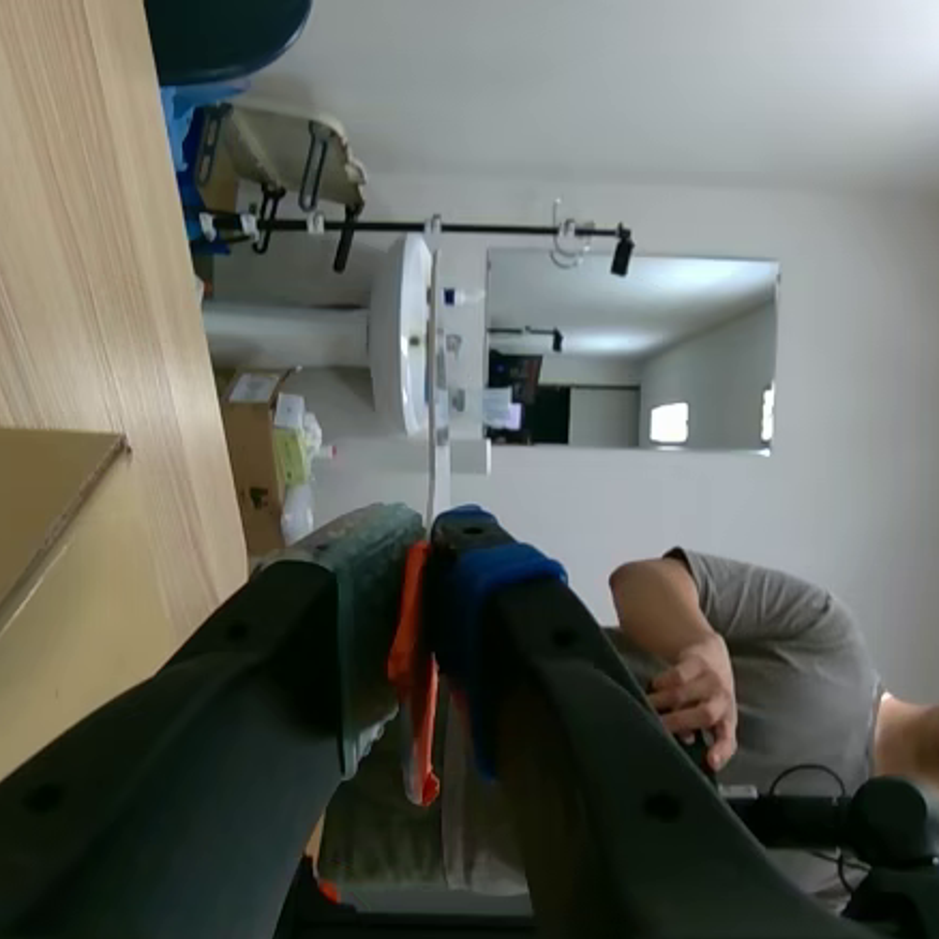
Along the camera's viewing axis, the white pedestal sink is 2140 mm out.
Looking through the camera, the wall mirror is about 2652 mm away.
